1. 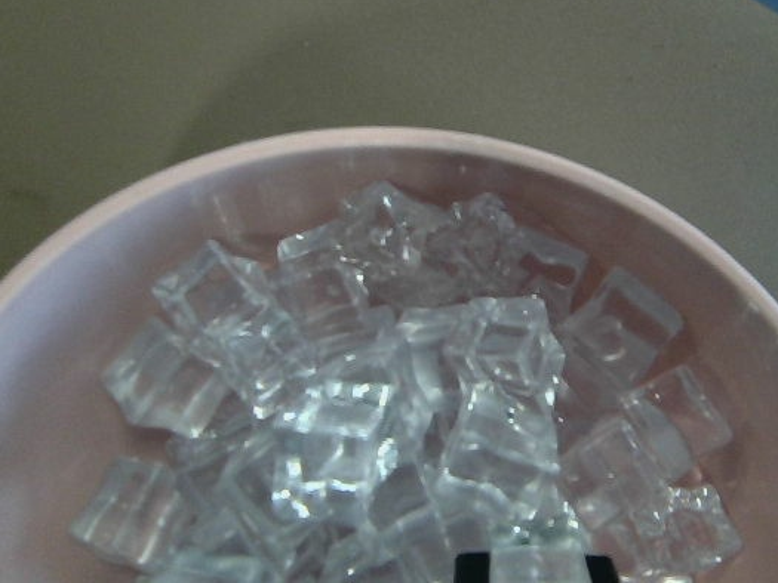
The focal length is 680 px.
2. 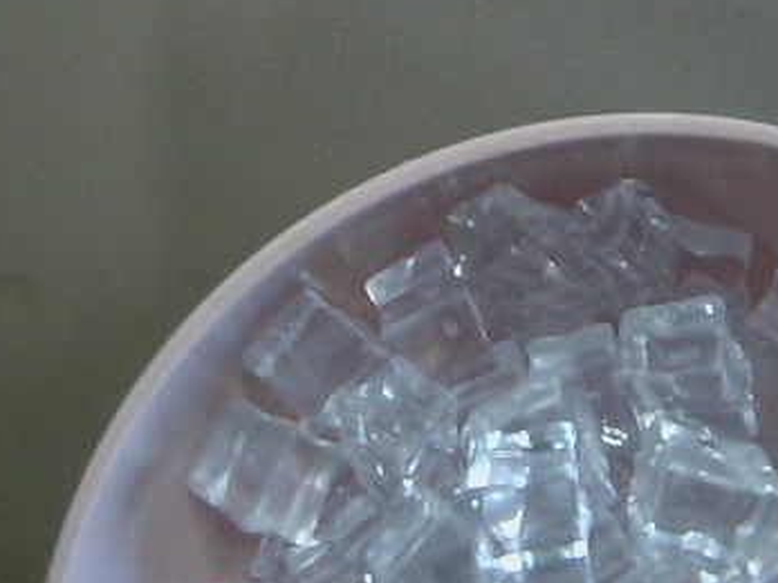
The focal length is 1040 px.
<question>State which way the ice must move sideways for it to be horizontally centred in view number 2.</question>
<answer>right</answer>
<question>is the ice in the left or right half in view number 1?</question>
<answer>left</answer>
